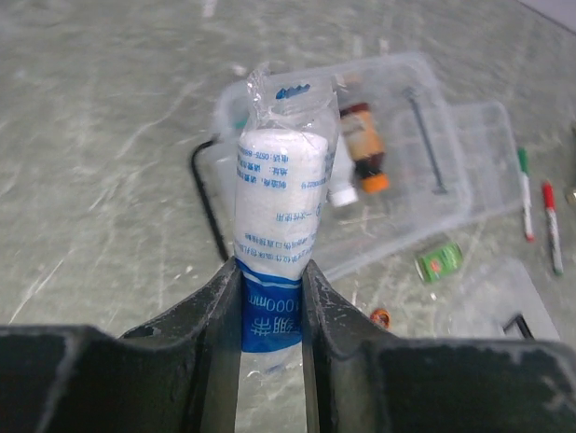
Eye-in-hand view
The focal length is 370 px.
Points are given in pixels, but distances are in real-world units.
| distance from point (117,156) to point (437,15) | 47.7 cm |
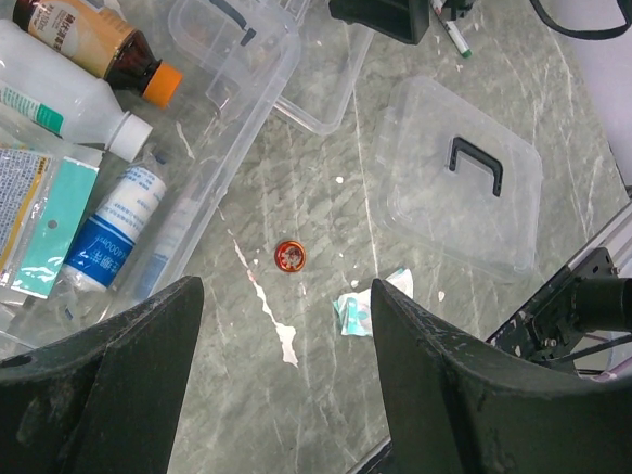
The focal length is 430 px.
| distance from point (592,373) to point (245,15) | 59.0 cm |
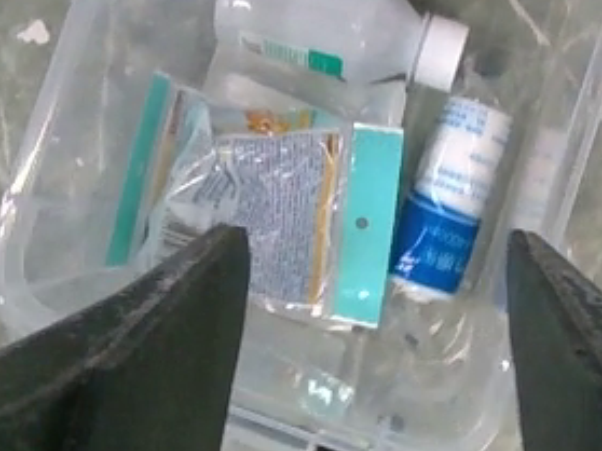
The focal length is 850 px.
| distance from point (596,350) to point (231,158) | 25.1 cm |
